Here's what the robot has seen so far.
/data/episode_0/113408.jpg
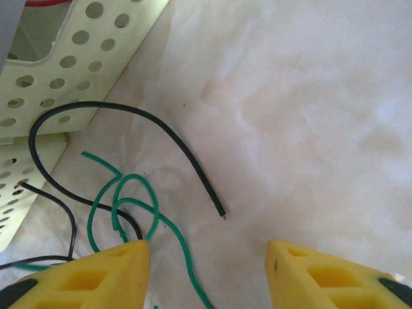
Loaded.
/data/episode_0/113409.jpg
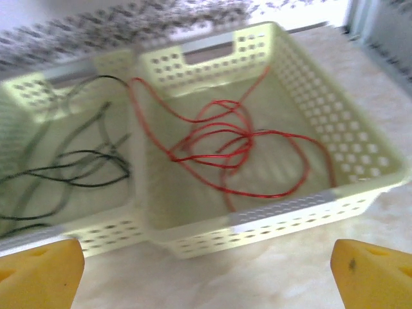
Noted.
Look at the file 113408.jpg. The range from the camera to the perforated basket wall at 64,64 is one hundred twenty-two millimetres.
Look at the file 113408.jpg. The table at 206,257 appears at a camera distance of one hundred forty-four millimetres.
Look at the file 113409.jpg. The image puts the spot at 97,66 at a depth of three hundred eighty-four millimetres.
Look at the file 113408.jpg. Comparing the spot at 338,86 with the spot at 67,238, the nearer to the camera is the spot at 338,86.
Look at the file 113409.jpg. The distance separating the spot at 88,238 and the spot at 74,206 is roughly ninety-five millimetres.
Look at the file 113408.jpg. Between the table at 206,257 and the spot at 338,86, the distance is one hundred nine millimetres.
